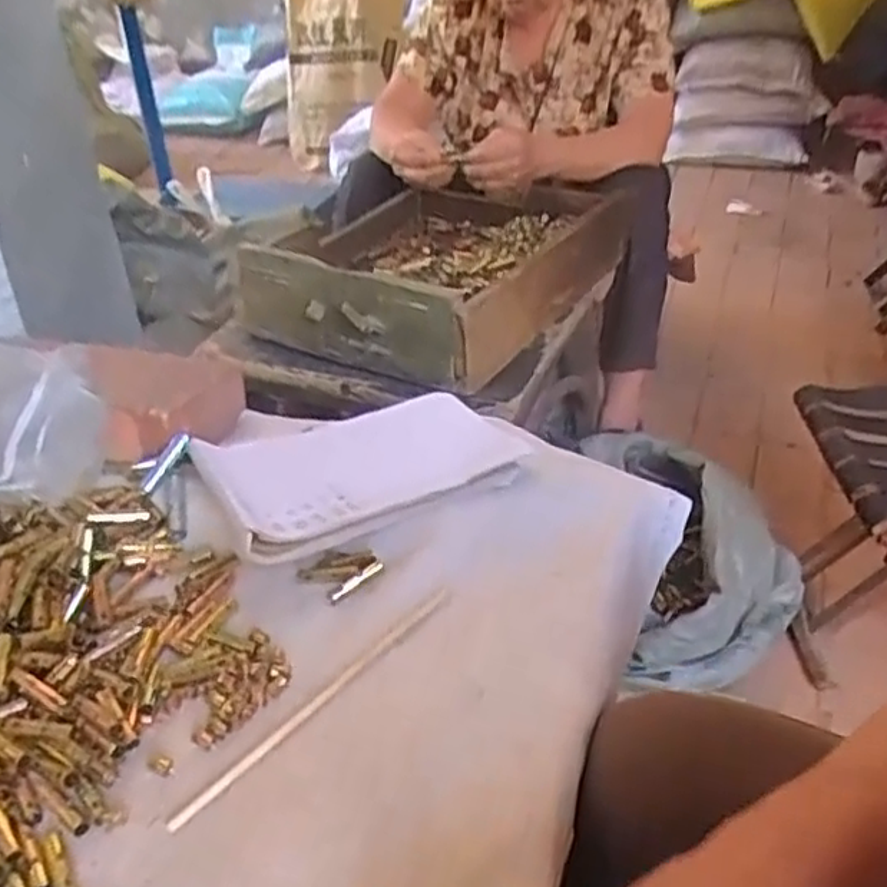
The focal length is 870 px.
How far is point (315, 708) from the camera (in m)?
0.47
